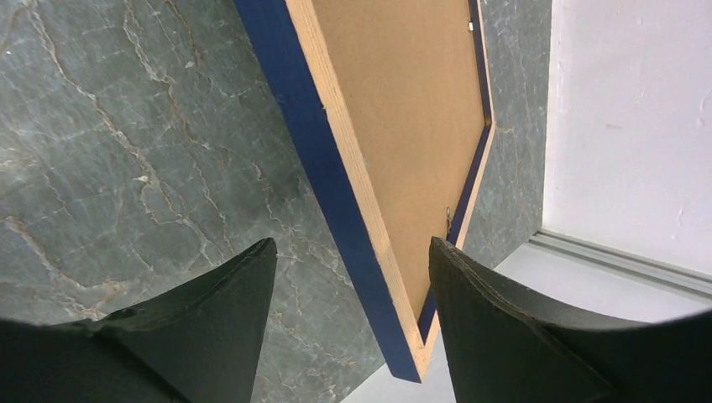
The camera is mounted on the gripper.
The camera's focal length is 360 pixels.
Prompt: How far are the gripper fingertips from the board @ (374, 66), in centimetres? Format: JSON
Response: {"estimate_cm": 9.2}

